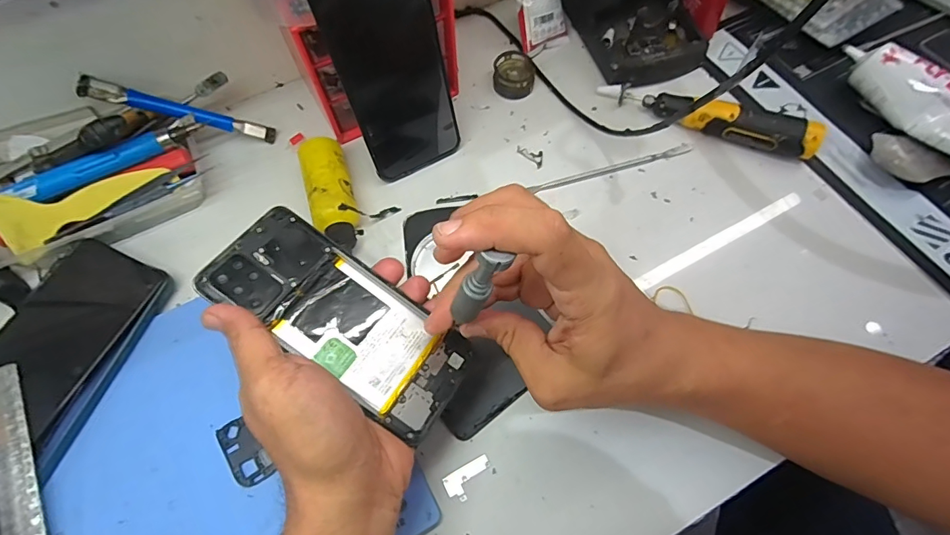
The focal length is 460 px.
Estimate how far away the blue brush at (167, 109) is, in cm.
38.8
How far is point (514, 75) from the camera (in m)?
0.430
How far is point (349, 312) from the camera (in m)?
0.276
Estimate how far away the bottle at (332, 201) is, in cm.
37.6
